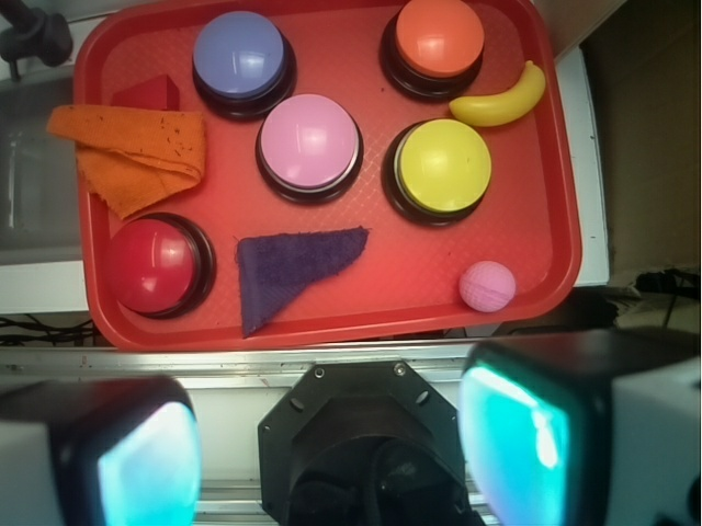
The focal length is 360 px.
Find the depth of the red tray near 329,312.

around 30.2cm

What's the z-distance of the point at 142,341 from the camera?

around 28.6cm

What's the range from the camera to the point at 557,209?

around 30.6cm

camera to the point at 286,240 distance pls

around 29.0cm

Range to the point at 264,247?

around 28.7cm

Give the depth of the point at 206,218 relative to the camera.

around 29.9cm

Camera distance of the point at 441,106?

around 31.1cm

